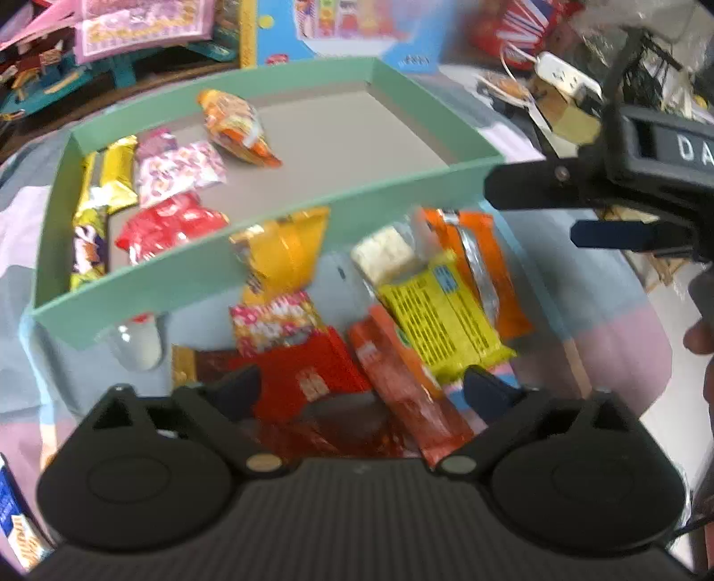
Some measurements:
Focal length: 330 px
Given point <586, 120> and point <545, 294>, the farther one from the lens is point <586, 120>.
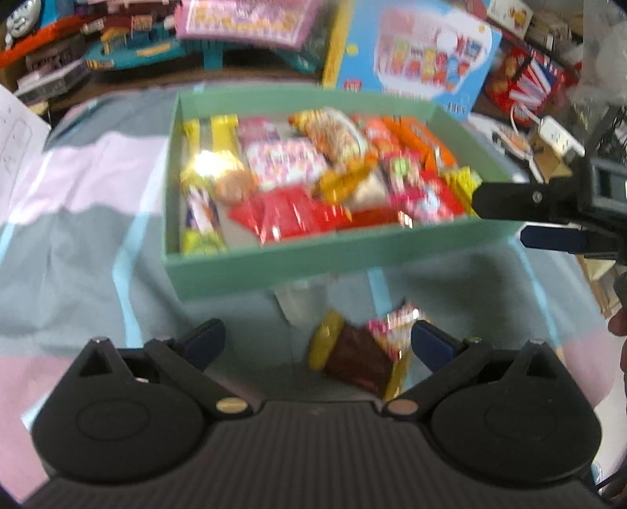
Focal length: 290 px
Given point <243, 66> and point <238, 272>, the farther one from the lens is point <243, 66>.
